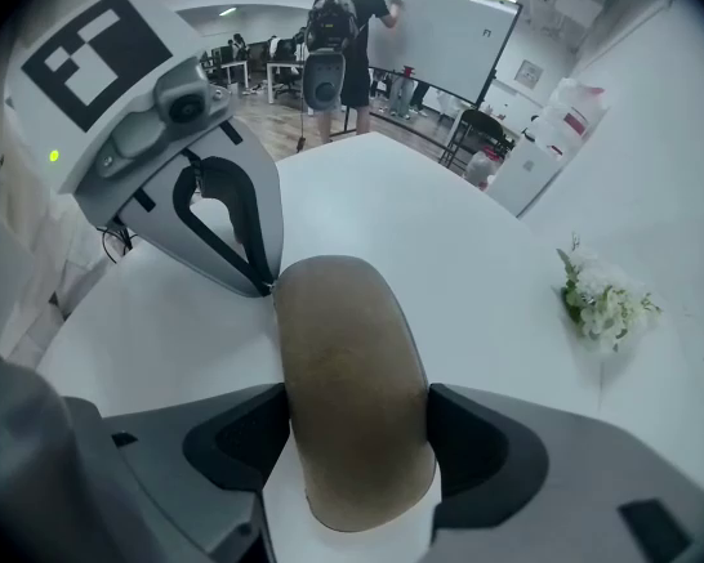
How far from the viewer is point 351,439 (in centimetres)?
6.4

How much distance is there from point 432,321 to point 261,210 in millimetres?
160

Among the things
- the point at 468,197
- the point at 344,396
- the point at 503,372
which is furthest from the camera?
the point at 468,197

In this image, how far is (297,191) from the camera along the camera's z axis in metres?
0.22

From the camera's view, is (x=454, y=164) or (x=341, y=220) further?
(x=454, y=164)

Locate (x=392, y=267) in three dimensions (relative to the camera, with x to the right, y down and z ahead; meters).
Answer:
(0.040, -0.014, 0.187)

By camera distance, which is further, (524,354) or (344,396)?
(524,354)

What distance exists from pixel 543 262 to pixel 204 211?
493 mm

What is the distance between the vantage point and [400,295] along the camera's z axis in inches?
6.77

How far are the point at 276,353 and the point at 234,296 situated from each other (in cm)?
5.9

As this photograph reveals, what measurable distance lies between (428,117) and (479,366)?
197.06 inches

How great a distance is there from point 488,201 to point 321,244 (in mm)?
325

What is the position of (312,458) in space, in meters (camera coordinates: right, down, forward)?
(-0.018, 0.075, 0.065)

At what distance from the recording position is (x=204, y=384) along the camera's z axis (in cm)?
10.8

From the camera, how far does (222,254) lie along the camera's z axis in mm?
102

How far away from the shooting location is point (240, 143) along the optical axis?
0.10m

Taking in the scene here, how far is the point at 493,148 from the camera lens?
1.58 metres

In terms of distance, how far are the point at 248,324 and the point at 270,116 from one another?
348.0 centimetres

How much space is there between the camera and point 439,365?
0.471 ft

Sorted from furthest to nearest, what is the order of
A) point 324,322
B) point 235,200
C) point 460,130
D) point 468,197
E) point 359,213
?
point 460,130, point 468,197, point 359,213, point 235,200, point 324,322

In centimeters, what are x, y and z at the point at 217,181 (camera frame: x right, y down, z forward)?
(-9.0, -6.7, 10.9)

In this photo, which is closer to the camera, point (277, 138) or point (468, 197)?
point (468, 197)

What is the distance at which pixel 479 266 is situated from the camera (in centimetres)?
21.0
